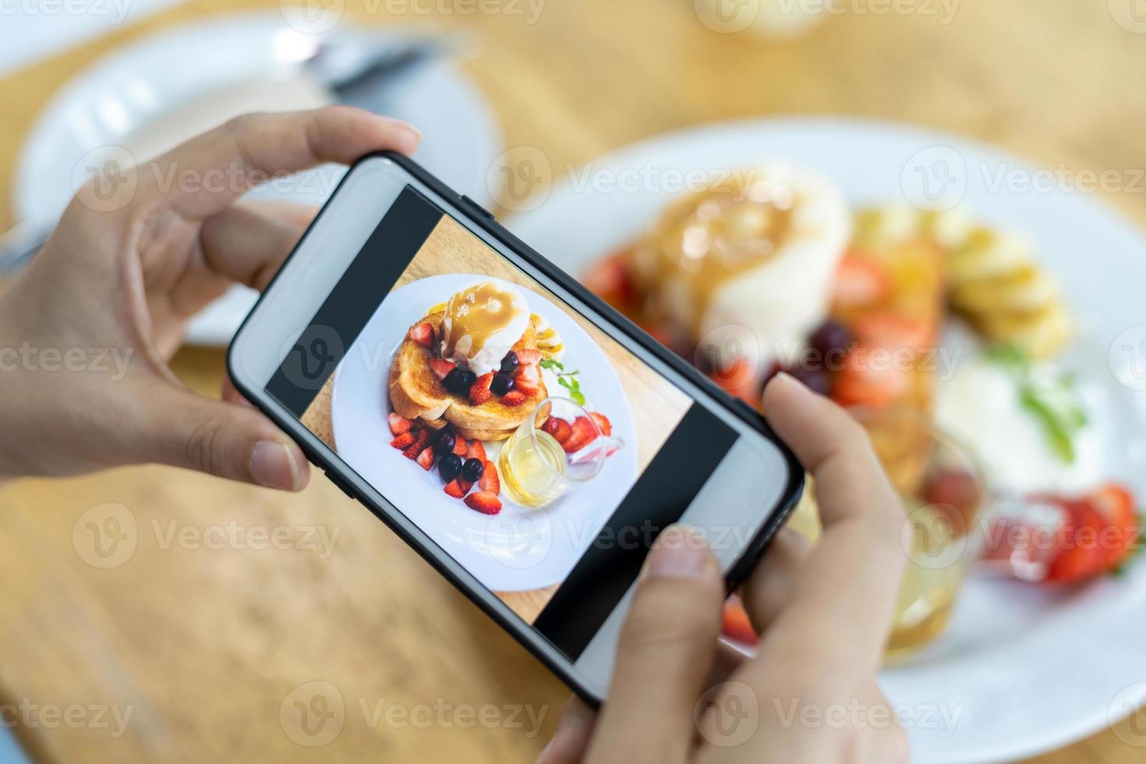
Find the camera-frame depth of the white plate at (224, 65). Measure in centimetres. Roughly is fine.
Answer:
Maybe 49 cm.
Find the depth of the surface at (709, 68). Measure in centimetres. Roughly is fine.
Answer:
Maybe 49 cm.
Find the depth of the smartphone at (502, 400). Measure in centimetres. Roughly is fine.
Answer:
Maybe 29 cm.
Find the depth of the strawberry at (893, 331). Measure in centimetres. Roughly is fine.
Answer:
Maybe 44 cm.
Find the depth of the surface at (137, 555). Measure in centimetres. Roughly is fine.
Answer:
Maybe 39 cm.
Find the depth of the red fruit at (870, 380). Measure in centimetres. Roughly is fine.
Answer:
Maybe 44 cm.
